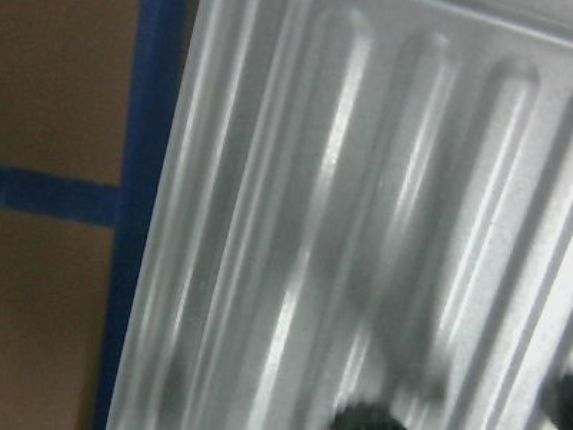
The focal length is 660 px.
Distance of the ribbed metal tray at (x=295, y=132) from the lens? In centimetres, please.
That's 15.3 cm.
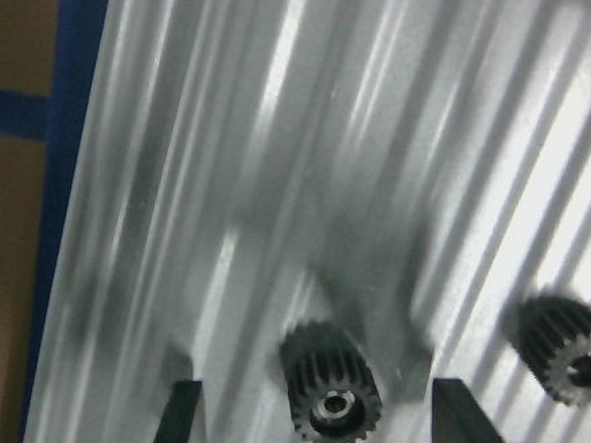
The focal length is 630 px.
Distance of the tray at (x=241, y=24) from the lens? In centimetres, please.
That's 12.7 cm.
